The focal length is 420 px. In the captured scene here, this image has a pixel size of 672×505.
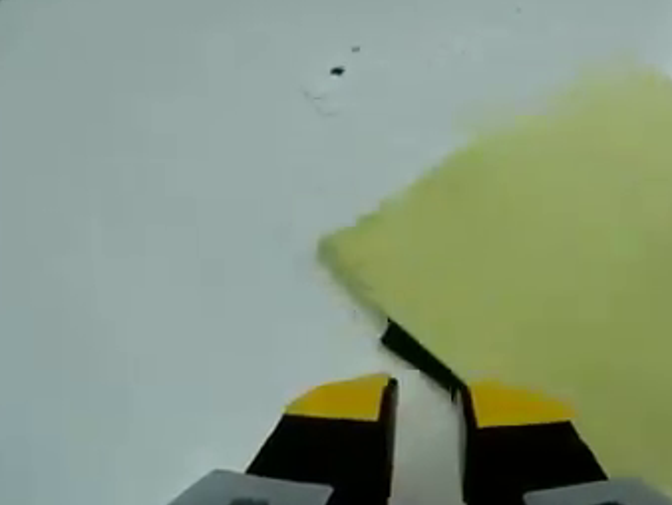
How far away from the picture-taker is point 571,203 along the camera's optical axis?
0.211m

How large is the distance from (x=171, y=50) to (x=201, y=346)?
253mm

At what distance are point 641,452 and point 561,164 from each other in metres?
0.176

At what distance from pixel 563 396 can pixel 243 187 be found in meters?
0.188

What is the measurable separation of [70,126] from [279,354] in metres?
0.231

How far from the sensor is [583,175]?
223 millimetres

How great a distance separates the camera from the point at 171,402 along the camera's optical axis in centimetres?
16.3

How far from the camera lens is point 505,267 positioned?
19.2 cm

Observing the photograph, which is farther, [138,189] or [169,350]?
[138,189]

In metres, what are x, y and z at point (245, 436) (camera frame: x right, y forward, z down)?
(-0.039, 0.156, 0.074)

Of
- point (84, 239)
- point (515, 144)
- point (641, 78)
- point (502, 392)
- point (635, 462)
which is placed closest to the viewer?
point (502, 392)

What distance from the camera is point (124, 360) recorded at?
172mm

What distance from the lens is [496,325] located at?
0.576 ft

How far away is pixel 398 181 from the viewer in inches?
8.84

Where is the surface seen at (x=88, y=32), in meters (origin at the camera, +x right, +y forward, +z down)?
(-0.271, 0.339, -0.206)

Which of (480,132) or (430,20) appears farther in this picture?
(430,20)

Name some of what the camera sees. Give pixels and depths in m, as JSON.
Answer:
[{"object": "tabletop", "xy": [122, 175], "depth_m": 0.231}, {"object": "yellow template", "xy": [589, 245], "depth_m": 0.195}]

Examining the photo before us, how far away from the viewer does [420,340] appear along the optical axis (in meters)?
0.174
